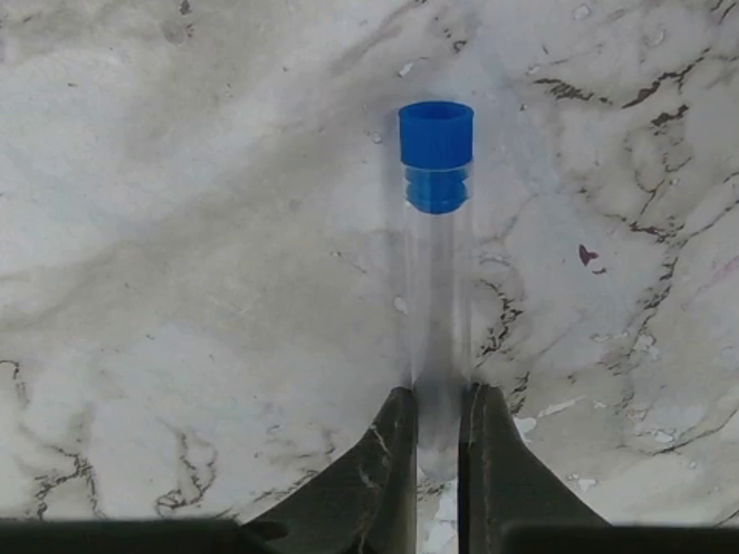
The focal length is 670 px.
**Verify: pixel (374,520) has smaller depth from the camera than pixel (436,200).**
yep

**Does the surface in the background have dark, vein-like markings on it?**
Yes, it does.

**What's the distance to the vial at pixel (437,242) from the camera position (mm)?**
131 mm

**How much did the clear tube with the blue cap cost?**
I can't tell its price from the photo.

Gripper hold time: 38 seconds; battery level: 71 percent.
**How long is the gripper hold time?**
The gripper hold time is 38 seconds.

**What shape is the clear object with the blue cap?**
A long, thin cylinder.

